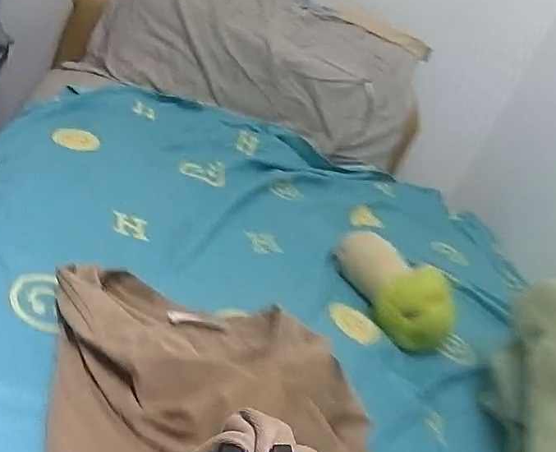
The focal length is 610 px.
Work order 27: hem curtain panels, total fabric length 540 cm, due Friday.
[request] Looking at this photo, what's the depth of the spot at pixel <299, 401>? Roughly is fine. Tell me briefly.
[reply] Depth: 507mm.
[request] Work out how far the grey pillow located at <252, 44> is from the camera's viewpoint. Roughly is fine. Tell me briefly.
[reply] 1181mm.
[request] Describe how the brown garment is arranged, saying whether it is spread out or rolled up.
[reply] The brown garment is spread out flat with some wrinkles.
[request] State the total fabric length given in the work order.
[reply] The total fabric length is 540 cm.
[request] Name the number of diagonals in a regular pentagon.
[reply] Five diagonals.
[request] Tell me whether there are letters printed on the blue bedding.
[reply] Yes, there are.
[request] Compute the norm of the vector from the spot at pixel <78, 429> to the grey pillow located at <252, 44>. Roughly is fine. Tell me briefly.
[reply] ~926mm
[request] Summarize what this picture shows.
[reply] A bed with patterned blue bedding and a greyish pillow has a brown top and a soft-looking green and beige object lying on it.
